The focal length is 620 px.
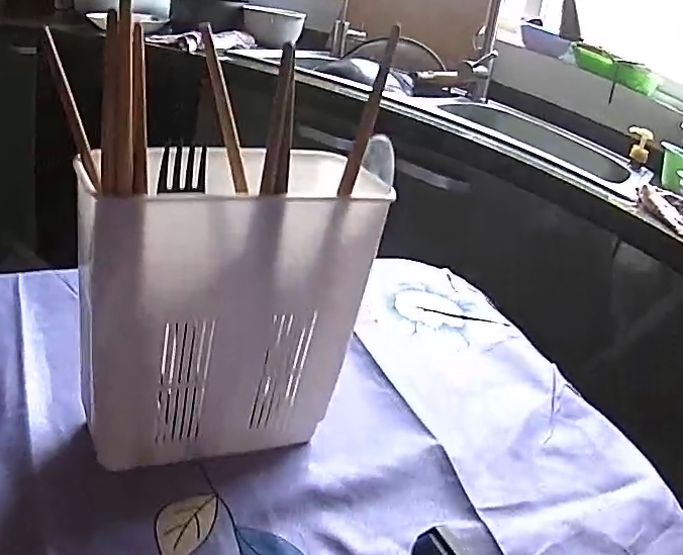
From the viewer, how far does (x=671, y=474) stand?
2.712 feet

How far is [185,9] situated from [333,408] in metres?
1.29

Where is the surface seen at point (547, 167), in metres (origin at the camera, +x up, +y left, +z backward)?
(0.162, -0.305, -0.865)

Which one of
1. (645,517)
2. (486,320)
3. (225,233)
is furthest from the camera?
(486,320)

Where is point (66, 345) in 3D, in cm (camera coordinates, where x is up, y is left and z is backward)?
(-4.3, 18.2, -38.2)

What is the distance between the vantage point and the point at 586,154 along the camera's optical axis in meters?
1.18

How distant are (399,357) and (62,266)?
1456 mm

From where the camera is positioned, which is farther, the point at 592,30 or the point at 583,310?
the point at 592,30

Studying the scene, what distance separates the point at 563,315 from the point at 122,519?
2.475ft

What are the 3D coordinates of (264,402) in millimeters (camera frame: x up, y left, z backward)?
(-66, 40, -324)

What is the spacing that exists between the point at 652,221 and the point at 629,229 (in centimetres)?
3.6

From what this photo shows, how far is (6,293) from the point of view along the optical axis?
0.42 m

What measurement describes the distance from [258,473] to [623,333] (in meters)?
0.69

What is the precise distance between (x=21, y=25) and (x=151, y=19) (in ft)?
1.26

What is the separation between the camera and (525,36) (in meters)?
1.33

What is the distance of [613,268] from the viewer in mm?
823

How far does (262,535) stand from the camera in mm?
291

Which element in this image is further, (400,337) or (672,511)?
(400,337)

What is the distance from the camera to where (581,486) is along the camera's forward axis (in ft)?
1.28

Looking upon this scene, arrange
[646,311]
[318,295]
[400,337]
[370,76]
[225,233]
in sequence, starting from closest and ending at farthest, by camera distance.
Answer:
1. [225,233]
2. [318,295]
3. [400,337]
4. [646,311]
5. [370,76]

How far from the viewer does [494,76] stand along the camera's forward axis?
4.564ft

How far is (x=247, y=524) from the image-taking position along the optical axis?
295 mm
